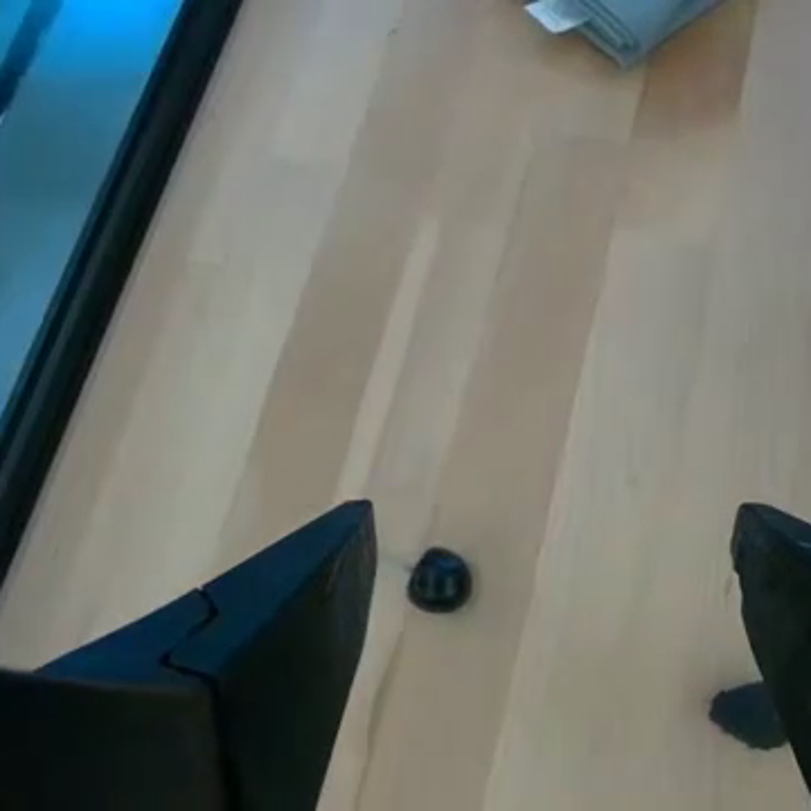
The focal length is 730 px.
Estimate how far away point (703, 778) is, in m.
0.265
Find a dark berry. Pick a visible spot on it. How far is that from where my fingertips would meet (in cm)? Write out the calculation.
Where the fingertips would meet: pixel (549, 541), depth: about 11.0 cm
Dark berry: pixel (435, 584), depth: about 28.8 cm
Forward = object depth - fingertip depth = 28.8 - 11.0 = 17.8 cm
Right of the fingertips: about -2.8 cm
Down from the fingertips: about 4.8 cm
Straight-line distance = sqrt(forward^2 + right^2 + down^2) = sqrt(17.8^2 + (-2.8)^2 + 4.8^2) = 18.6 cm
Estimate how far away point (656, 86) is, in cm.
36.5
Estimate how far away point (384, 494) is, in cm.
32.0
